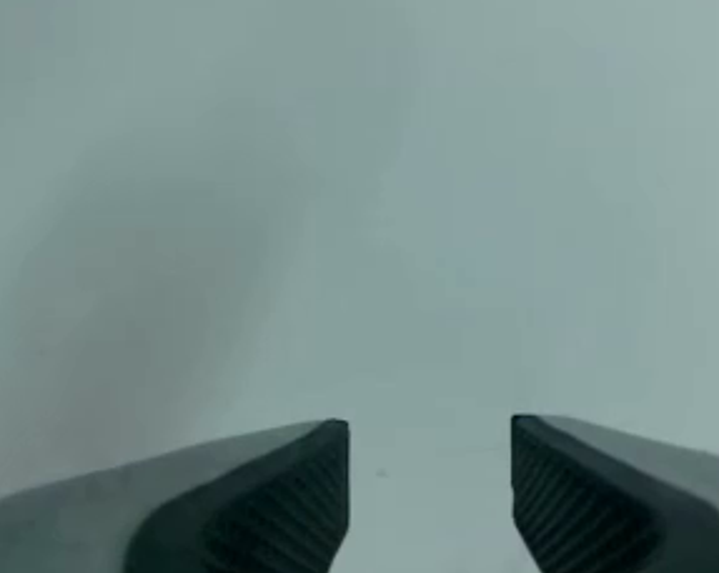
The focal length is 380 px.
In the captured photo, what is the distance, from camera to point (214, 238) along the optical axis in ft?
1.168

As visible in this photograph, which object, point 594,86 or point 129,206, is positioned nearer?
point 129,206

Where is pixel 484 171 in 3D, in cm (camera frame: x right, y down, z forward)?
(13.5, -12.6, 38.3)

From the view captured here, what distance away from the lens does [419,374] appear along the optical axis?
376 millimetres

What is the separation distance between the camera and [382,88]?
1.217 ft

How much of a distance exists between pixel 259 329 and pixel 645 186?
510 millimetres

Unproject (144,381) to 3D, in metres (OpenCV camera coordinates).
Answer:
(-0.207, 0.092, 0.349)

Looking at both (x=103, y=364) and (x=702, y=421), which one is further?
(x=702, y=421)

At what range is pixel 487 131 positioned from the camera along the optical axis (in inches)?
15.07

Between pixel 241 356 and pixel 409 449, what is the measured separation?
0.189m

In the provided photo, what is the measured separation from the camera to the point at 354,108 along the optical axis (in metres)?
0.368

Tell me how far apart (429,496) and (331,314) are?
0.222 m

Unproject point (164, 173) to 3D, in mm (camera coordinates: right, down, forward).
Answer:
(-194, -105, 350)

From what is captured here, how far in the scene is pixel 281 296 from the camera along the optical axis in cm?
36.3

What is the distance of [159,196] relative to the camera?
0.350m

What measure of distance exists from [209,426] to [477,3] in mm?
570

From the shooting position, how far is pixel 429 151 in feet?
1.236

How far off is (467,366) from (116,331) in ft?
1.142

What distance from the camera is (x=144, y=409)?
349 mm

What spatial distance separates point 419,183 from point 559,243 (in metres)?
0.181

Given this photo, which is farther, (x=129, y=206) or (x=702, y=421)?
(x=702, y=421)
